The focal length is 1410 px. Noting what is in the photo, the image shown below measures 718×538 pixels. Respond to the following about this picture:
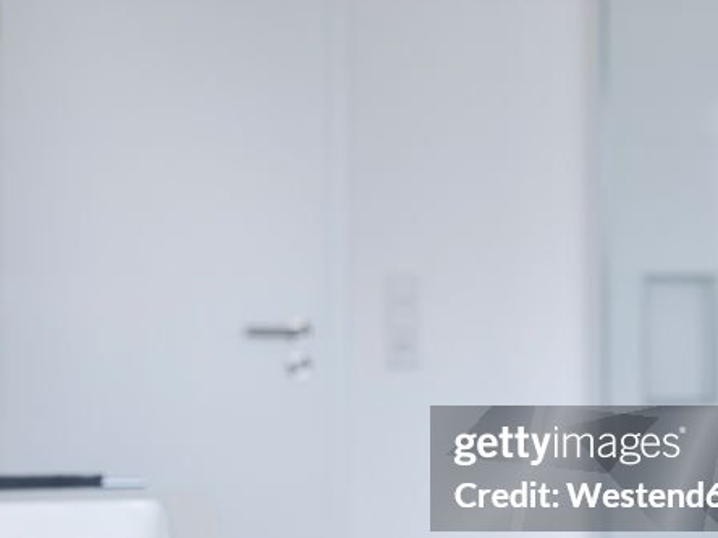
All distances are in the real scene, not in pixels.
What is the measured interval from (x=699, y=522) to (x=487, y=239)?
0.85 meters

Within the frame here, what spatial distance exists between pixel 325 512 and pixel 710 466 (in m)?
0.90

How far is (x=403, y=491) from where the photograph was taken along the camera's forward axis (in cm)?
318

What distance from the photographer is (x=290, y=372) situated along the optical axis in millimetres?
3127

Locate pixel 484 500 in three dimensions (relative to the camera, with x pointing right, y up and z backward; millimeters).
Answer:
(292, -542, -3327)

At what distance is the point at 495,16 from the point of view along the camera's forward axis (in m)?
3.23

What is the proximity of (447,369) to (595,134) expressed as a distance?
0.62 meters

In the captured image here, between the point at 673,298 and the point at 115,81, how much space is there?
1.29 m

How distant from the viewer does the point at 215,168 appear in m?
3.13

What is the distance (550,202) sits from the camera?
3249mm

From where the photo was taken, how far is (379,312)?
10.4 feet

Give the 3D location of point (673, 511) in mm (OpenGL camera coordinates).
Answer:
(612, -474, -2798)

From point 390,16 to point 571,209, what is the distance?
60 cm

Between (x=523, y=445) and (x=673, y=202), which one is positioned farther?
(x=523, y=445)

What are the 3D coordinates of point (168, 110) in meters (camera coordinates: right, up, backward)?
(-0.42, 0.35, -3.12)

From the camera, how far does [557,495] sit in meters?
3.26

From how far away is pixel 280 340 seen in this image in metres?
3.13

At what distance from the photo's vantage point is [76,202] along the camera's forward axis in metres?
3.10

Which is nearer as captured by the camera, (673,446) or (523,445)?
(673,446)

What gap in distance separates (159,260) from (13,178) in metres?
0.37
